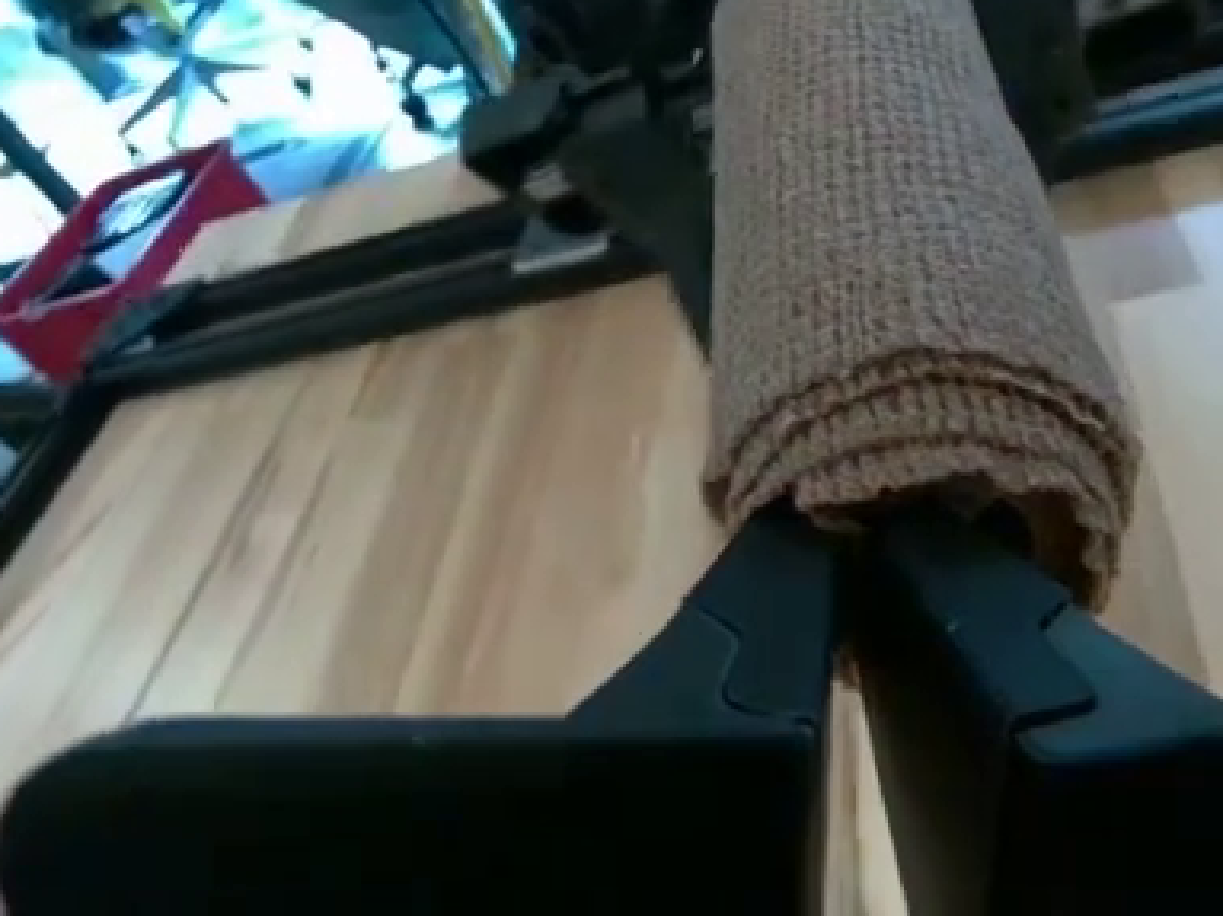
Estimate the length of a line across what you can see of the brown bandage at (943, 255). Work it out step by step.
True size ≈ 4.1 cm
Edges: (715, 251), (1069, 258)
Size in the image = √((1069 − 715)² + (258 − 251)²) = 354 px
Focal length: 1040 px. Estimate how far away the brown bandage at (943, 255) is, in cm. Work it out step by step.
Distance = focal length × true size ÷ size in the image = 1040 × 4.1 ÷ 354 = 12.0 cm
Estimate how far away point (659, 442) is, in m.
0.410
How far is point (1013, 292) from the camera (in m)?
0.108
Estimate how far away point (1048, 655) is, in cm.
6.6
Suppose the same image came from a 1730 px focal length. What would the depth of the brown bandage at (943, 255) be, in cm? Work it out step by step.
Distance = focal length × true size ÷ size in the image = 1730 × 4.1 ÷ 354 = 20.0 cm
